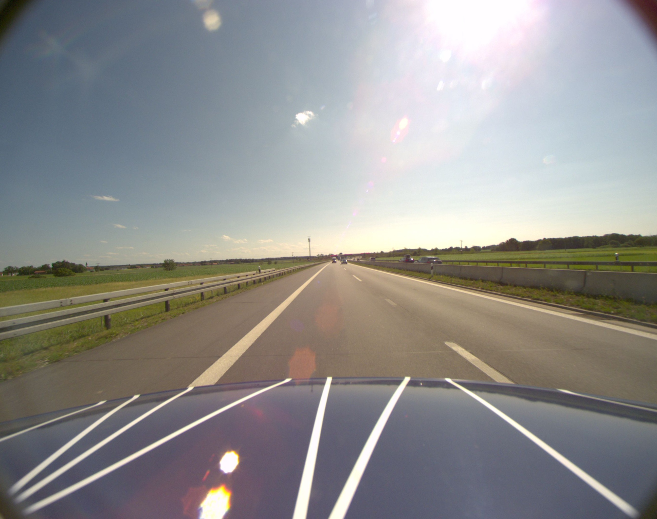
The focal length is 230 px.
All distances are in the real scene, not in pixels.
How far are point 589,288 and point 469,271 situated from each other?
20.8ft

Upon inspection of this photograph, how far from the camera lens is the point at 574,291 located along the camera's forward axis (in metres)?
7.57

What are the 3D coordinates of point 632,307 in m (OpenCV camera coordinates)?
(7.87, 1.18, 6.01)

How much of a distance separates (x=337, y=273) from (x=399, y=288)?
48.1 feet

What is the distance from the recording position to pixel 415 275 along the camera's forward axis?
61.2ft

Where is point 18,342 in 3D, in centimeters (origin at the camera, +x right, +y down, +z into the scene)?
(-542, 140, 402)

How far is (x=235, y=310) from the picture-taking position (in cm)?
802

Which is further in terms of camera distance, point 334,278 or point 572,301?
point 334,278

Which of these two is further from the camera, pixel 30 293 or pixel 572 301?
pixel 30 293

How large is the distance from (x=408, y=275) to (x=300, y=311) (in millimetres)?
14886

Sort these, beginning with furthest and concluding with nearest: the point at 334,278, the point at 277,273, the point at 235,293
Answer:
the point at 277,273 > the point at 334,278 > the point at 235,293

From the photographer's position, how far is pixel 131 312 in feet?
20.3

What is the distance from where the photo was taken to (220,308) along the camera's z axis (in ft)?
27.3

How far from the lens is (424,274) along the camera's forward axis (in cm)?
1894

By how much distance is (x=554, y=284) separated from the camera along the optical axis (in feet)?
27.3

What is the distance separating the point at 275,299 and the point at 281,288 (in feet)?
13.3

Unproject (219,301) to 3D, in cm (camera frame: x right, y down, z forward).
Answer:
(-491, 174, 1025)

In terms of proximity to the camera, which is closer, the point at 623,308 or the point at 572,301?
the point at 623,308

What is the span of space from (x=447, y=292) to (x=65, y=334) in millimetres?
12733

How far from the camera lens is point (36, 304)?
30772 millimetres

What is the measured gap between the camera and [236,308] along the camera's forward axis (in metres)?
8.35

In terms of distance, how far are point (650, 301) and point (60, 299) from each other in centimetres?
5636

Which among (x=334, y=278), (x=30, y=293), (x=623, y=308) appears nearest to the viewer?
(x=623, y=308)
